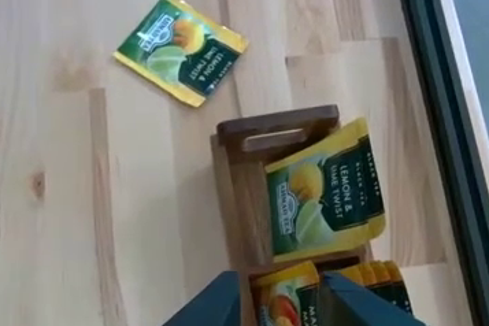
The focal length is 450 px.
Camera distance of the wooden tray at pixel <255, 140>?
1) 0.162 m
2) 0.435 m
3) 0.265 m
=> 3)
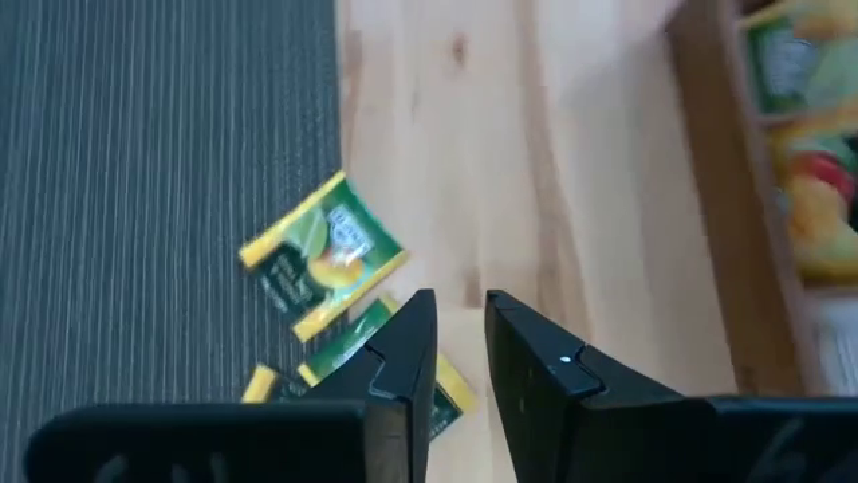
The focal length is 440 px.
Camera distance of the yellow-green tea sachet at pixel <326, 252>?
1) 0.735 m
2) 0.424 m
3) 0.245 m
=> 3)
